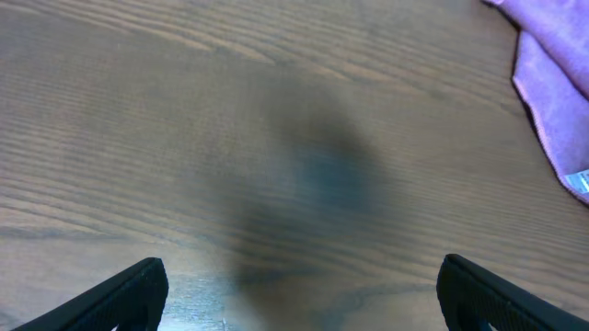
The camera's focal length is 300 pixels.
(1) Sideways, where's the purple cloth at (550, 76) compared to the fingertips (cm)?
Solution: 28.4 centimetres right
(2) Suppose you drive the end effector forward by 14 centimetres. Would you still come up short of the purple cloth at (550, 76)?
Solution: yes
